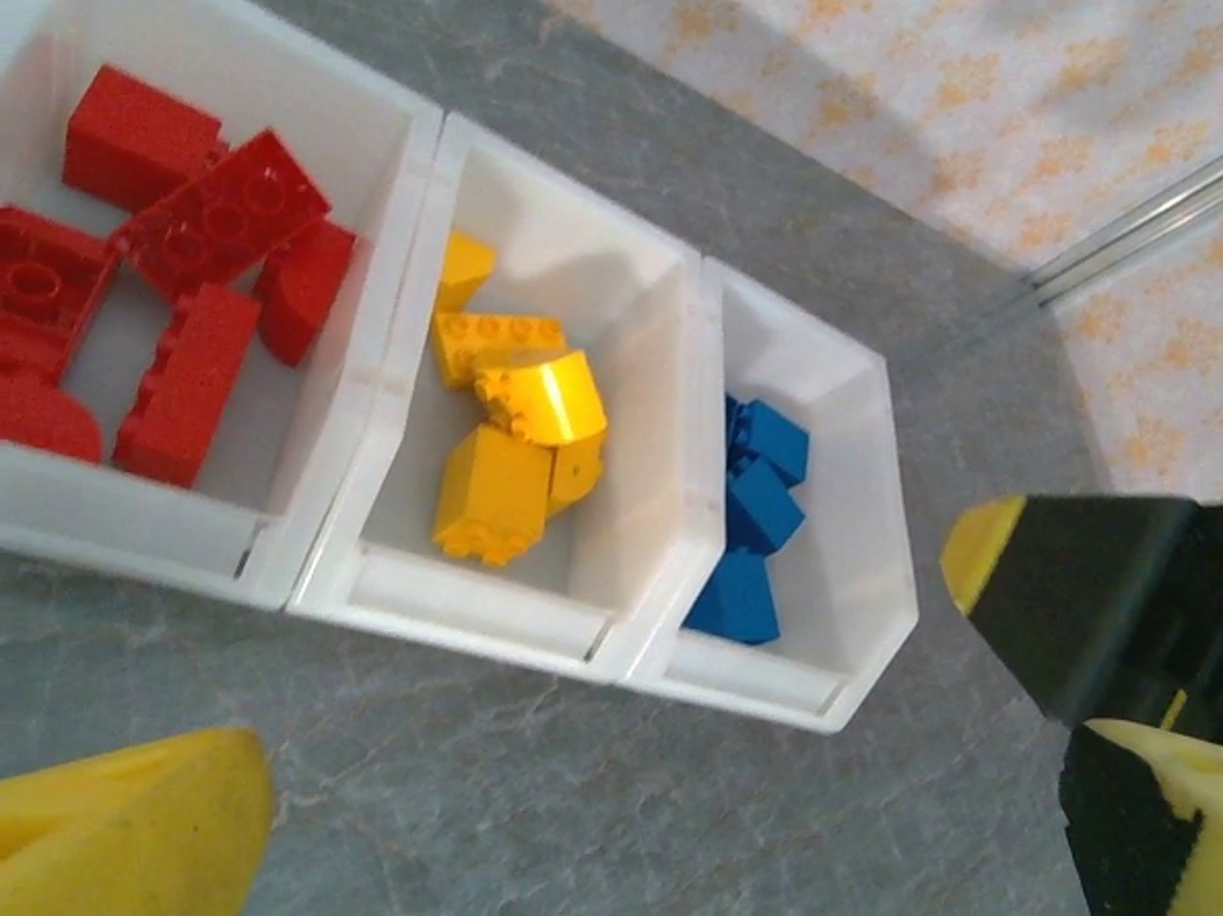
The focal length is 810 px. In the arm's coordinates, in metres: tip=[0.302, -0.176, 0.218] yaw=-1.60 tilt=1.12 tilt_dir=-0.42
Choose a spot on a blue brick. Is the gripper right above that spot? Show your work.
Blue brick: at (768, 434)
Spot straight below the gripper: (233, 867)
Error right in the picture ~ 0.193 m
Error up in the picture ~ 0.202 m
Picture right, in the arm's axes = (cos(yaw), sin(yaw)) = (cos(-1.60), sin(-1.60)) = (-0.029, -1.000)
Picture up, in the arm's axes = (-sin(yaw), cos(yaw)) = (1.000, -0.029)
Move = error right * picture right + error up * picture up = 0.193 * (-0.029, -1.000) + 0.202 * (1.000, -0.029) = (0.196, -0.199) m
Goal = tip + move = (0.302, -0.176) + (0.196, -0.199) = (0.498, -0.375) m
Length of the move = sqrt(0.196**2 + (-0.199)**2) = 0.279 m
Lined up (within 0.02 m)? 0.279 >= 0.02, so no
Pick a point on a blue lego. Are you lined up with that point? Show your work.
Blue lego: at (764, 514)
Spot straight below the gripper: (233, 867)
Error right in the picture ~ 0.189 m
Error up in the picture ~ 0.156 m
Picture right, in the arm's axes = (cos(yaw), sin(yaw)) = (cos(-1.60), sin(-1.60)) = (-0.029, -1.000)
Picture up, in the arm's axes = (-sin(yaw), cos(yaw)) = (1.000, -0.029)
Move = error right * picture right + error up * picture up = 0.189 * (-0.029, -1.000) + 0.156 * (1.000, -0.029) = (0.151, -0.194) m
Goal = tip + move = (0.302, -0.176) + (0.151, -0.194) = (0.453, -0.370) m
Length of the move = sqrt(0.151**2 + (-0.194)**2) = 0.246 m
Lined up (within 0.02 m)? 0.246 >= 0.02, so no
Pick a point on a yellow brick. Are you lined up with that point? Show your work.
Yellow brick: at (498, 473)
Spot straight below the gripper: (233, 867)
Error right in the picture ~ 0.052 m
Error up in the picture ~ 0.133 m
Picture right, in the arm's axes = (cos(yaw), sin(yaw)) = (cos(-1.60), sin(-1.60)) = (-0.029, -1.000)
Picture up, in the arm's axes = (-sin(yaw), cos(yaw)) = (1.000, -0.029)
Move = error right * picture right + error up * picture up = 0.052 * (-0.029, -1.000) + 0.133 * (1.000, -0.029) = (0.131, -0.056) m
Goal = tip + move = (0.302, -0.176) + (0.131, -0.056) = (0.433, -0.232) m
Length of the move = sqrt(0.131**2 + (-0.056)**2) = 0.142 m
Lined up (within 0.02 m)? 0.142 >= 0.02, so no
